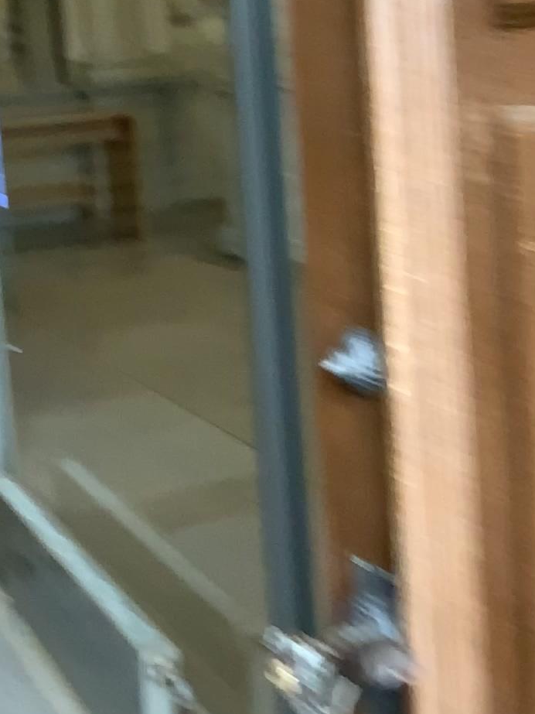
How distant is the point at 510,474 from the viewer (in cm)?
99

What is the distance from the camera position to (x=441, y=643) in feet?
3.60

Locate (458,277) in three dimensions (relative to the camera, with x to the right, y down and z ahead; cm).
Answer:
(15, -6, 100)

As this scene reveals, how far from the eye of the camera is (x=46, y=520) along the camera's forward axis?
3.17 meters

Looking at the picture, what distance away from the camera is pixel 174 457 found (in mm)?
4823

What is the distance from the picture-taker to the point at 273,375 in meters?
1.94

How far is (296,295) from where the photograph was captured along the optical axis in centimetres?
169

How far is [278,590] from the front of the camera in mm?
1974

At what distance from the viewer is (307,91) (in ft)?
3.60

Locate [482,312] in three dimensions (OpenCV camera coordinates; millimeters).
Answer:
(168, -36, 984)

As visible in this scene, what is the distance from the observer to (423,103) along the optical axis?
3.21ft

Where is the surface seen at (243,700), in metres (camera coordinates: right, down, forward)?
(-0.05, 0.69, 2.60)
